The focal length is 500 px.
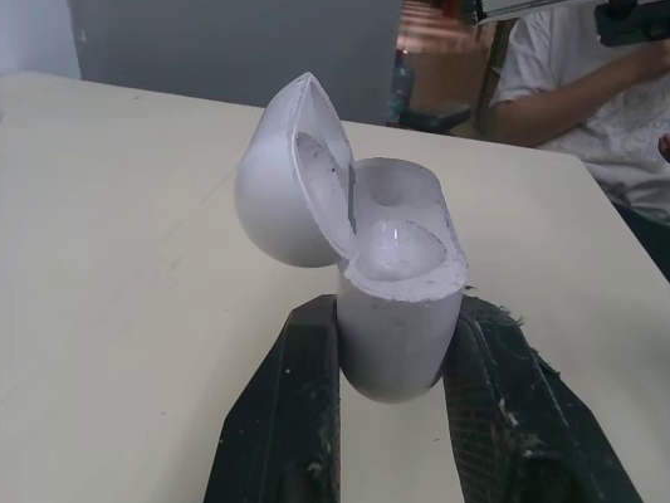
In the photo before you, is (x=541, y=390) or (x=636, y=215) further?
(x=636, y=215)

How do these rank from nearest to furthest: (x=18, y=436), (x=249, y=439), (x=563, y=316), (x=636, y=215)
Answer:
(x=249, y=439) < (x=18, y=436) < (x=563, y=316) < (x=636, y=215)

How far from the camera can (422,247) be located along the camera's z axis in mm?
79

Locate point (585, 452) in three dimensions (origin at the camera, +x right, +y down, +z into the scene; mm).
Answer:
(31, 24, 59)

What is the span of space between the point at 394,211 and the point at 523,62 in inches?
38.40

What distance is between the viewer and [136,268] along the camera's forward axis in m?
0.327

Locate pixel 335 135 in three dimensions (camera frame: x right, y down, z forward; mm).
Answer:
(0, -22, 92)

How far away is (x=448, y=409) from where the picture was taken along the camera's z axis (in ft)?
0.264

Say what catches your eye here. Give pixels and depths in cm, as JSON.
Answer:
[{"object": "open case", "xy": [402, 277], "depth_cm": 7.4}]

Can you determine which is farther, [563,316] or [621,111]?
[621,111]

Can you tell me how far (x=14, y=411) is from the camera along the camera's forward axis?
8.90 inches

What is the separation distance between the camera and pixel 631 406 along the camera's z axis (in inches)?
10.45

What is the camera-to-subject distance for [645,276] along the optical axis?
389 mm

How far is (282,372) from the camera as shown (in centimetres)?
6.8

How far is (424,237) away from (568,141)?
98.3cm

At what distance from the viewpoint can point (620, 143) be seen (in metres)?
0.921
